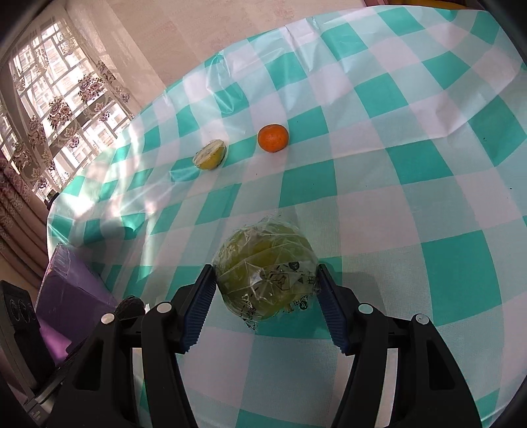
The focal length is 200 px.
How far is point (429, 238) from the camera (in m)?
0.103
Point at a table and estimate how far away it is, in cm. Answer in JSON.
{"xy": [428, 148], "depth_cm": 14.4}
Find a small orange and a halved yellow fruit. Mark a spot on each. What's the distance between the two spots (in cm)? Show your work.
Small orange: at (273, 138), depth: about 24.6 cm
Halved yellow fruit: at (210, 154), depth: about 29.9 cm
Gap across the image: about 9.6 cm
Depth gap = 29.9 - 24.6 = 5.3 cm
Total distance = sqrt(gap across the image^2 + depth gap^2) = sqrt(9.6^2 + 5.3^2) = 11.0 cm
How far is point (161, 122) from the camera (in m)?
0.382
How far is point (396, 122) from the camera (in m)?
0.177
